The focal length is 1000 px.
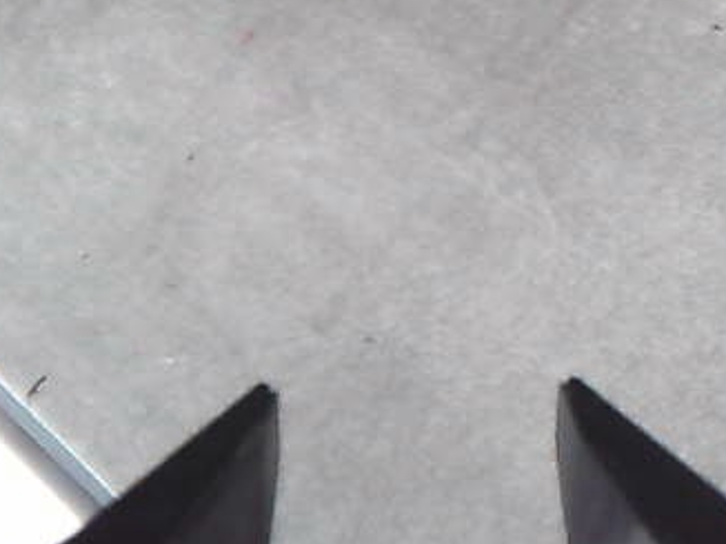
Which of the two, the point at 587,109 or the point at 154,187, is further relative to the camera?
the point at 154,187

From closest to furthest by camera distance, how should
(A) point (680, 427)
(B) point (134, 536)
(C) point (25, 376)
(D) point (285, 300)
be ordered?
1. (B) point (134, 536)
2. (A) point (680, 427)
3. (D) point (285, 300)
4. (C) point (25, 376)

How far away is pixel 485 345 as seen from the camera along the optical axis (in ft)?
0.978

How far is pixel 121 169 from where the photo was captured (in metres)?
0.360

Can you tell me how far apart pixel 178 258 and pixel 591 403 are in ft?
0.803

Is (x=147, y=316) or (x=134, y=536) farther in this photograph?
(x=147, y=316)

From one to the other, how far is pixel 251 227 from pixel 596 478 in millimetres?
244

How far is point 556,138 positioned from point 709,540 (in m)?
0.233

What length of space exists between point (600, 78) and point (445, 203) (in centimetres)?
6.3

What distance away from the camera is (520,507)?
28.3cm

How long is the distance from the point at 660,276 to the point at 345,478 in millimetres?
109

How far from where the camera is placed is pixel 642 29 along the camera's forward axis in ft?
1.008

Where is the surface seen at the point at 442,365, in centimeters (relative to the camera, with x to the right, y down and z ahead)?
(2.4, 2.8, 30.1)

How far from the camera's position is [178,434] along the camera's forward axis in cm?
32.5

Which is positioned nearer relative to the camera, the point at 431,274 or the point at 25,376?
the point at 431,274

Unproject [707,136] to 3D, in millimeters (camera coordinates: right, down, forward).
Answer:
(102, -40, 291)

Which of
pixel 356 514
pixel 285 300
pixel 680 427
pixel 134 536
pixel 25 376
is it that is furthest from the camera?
pixel 25 376

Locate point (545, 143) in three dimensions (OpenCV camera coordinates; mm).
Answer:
(57, -40, 308)

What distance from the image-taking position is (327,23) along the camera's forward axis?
347 mm

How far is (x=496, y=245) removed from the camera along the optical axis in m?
0.305

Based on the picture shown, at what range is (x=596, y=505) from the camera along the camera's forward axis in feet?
0.336

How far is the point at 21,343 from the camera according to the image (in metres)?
0.354

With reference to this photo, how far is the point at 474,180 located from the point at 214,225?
0.091 meters
